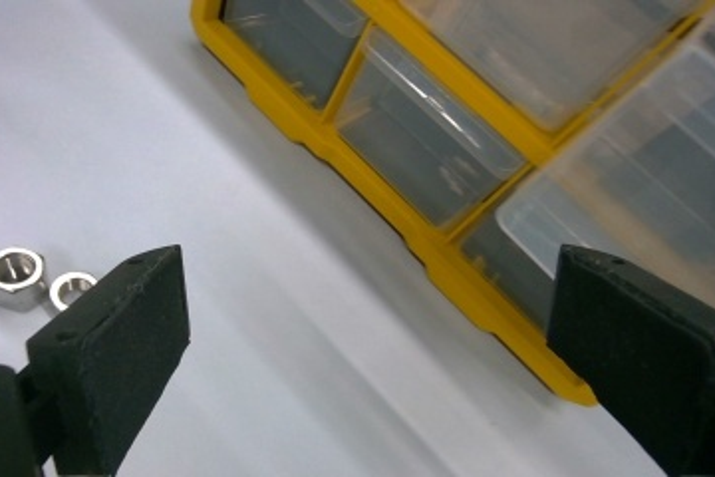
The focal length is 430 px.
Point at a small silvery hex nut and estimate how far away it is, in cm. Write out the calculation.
Pixel: (14, 267)
Opposite edges: (14, 247), (14, 309)
Apparent span = 309 − 247 = 62 px
Actual span ≈ 2.8 cm
Depth = focal length × actual span / apparent span = 430 × 2.8 / 62 = 19.4 cm
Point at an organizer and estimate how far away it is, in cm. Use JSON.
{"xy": [426, 136], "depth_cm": 26.9}
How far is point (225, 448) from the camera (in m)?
0.196
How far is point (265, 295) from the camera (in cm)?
24.6
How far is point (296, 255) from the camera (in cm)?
26.9
